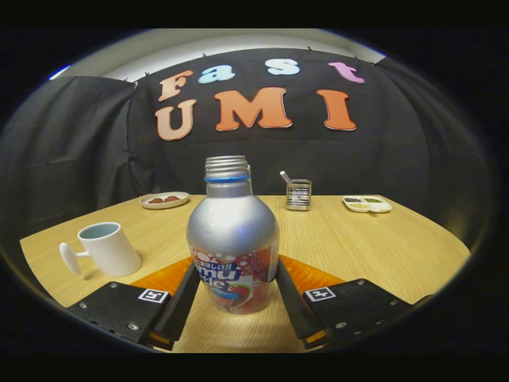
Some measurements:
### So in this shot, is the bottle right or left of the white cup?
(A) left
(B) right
(B)

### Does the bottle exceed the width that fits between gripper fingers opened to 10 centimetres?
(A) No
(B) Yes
(A)

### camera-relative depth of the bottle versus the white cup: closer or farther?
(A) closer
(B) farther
(A)

